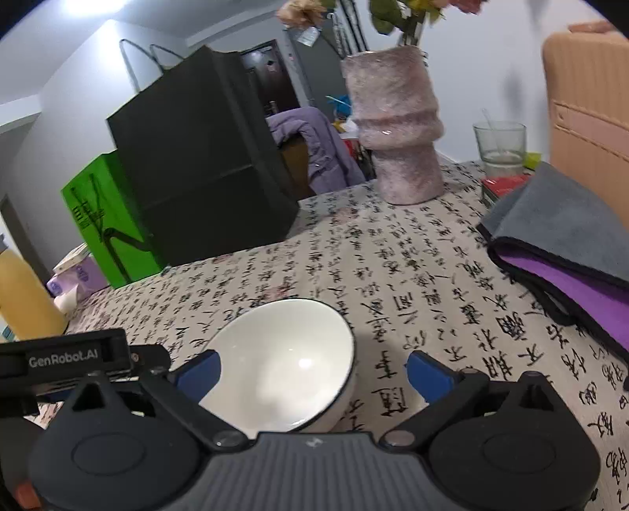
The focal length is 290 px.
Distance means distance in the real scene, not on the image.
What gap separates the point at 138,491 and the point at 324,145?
1118mm

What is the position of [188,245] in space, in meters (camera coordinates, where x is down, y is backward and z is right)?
(-0.069, -0.490, -0.228)

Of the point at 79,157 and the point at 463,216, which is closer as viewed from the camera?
the point at 463,216

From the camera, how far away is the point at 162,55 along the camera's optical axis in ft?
7.871

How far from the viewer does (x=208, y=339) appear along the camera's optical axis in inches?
12.40

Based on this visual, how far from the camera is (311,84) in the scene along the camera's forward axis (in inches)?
93.21

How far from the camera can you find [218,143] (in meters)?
0.369

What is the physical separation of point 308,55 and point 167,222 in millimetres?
2739

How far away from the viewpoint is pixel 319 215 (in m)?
0.498

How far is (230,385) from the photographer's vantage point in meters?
0.207

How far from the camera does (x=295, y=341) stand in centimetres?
22.1

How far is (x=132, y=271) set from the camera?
0.539m

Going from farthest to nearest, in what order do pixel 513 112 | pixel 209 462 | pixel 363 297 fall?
pixel 513 112 > pixel 363 297 > pixel 209 462

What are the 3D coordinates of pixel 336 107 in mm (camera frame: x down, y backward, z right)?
(-1542, -2216, 182)

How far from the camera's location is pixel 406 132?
1.152 ft

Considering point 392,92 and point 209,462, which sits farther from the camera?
point 392,92

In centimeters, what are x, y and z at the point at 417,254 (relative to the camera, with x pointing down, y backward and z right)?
(-3.3, -31.8, 11.6)

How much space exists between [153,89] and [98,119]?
114.09 inches

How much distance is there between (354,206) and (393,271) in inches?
8.13

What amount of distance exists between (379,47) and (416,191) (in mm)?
1630

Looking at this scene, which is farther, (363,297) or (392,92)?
(392,92)

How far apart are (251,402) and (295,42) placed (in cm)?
311.3

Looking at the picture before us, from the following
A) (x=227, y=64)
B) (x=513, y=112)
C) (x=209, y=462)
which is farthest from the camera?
(x=513, y=112)
